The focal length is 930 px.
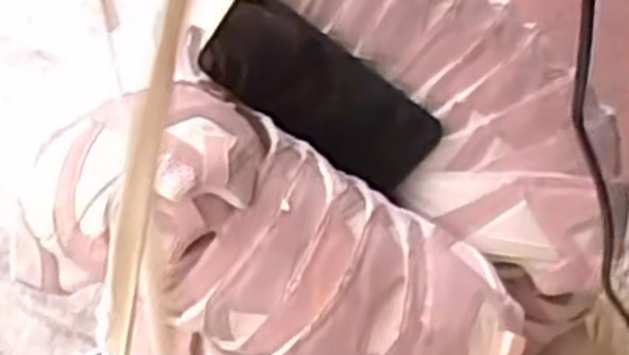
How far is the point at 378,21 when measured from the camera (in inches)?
25.33

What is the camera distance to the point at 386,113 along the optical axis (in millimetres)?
654

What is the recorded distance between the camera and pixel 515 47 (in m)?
0.652

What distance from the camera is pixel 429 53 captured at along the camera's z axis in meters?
0.645

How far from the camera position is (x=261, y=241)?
573 millimetres

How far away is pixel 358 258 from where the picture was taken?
22.53 inches

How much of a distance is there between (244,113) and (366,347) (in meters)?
0.189

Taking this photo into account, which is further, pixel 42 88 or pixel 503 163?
pixel 42 88

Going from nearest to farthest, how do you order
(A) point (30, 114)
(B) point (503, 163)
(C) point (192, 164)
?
(C) point (192, 164) → (B) point (503, 163) → (A) point (30, 114)

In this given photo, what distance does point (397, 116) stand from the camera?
0.652 meters

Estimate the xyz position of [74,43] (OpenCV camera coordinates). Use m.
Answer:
(-0.303, -0.169, 1.194)

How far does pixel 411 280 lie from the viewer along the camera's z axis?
0.578 m

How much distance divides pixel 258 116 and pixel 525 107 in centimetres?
18.5

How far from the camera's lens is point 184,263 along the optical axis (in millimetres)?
588

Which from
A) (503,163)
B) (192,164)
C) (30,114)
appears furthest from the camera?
(30,114)

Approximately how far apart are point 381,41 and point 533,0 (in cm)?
67.3

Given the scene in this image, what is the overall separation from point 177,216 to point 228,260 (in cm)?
4.3

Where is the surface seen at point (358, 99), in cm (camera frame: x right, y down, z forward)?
(3.1, -5.5, 65.6)

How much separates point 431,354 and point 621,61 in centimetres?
64.8

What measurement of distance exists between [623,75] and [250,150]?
64.6 cm

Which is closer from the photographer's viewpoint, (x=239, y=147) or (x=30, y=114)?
(x=239, y=147)

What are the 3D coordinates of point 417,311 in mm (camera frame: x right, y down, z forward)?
(63, 82, 566)

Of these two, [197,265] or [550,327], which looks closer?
[197,265]
